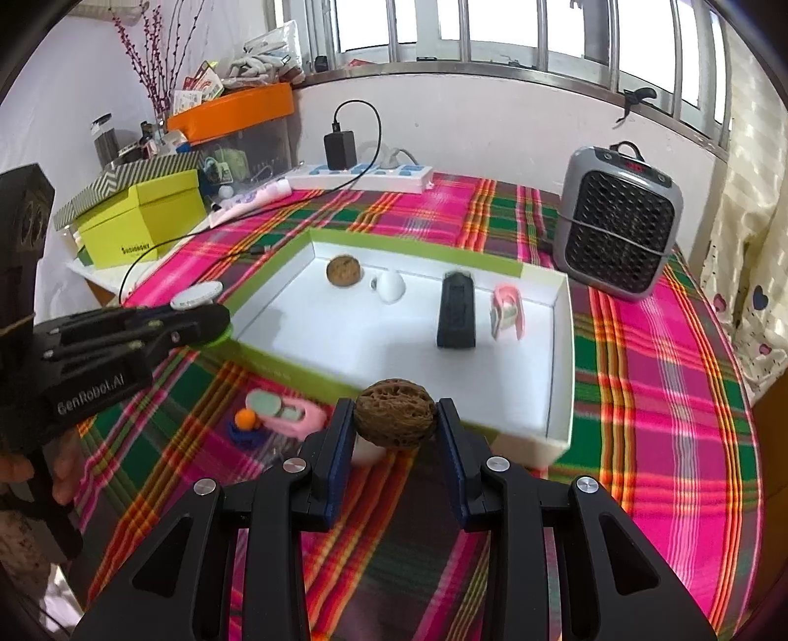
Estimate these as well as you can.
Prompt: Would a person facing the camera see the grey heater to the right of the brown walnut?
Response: no

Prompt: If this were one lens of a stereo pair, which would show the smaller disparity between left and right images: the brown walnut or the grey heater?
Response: the grey heater

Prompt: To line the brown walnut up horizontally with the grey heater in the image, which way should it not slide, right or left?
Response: left

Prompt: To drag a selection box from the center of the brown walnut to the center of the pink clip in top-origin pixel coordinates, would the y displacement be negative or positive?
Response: negative

